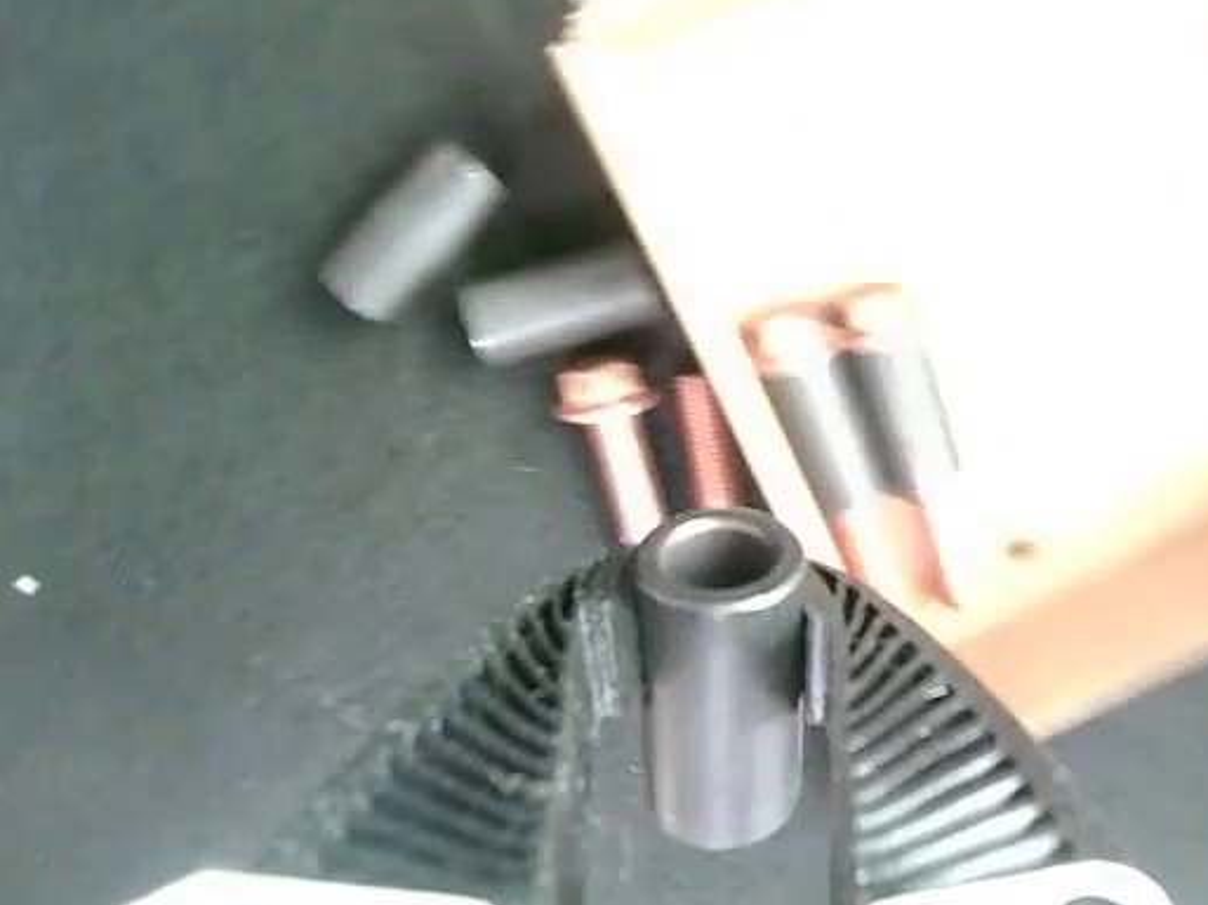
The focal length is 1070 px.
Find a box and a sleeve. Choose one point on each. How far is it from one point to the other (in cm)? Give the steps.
Box: at (1129, 222), depth ≈ 25.4 cm
Sleeve: at (724, 694), depth ≈ 12.1 cm
Offset in the image plane ≈ 12.2 cm
Depth offset = 25.4 − 12.1 = 13.3 cm
Straight-line distance = √(offset in the image plane² + depth offset²) = √(12.2² + 13.3²) = 18.0 cm
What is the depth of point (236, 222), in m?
0.214
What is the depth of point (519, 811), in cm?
9.2
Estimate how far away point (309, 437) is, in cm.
22.5
